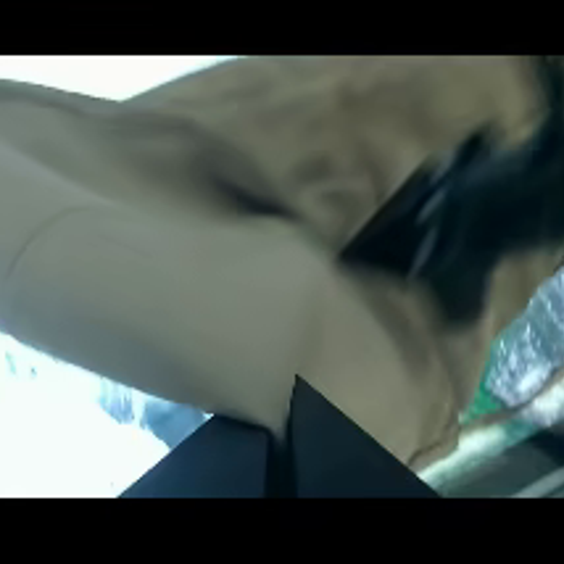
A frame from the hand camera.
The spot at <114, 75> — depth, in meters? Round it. About 0.44 m from the camera.
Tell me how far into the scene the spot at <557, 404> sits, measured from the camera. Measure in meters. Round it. 0.51 m, roughly.
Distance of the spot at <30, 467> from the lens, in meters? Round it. The depth is 0.40 m.
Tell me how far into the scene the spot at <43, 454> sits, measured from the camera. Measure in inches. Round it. Close to 16 in.
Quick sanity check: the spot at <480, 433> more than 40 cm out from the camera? Yes.
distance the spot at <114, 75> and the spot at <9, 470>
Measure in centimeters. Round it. I get 27 cm.
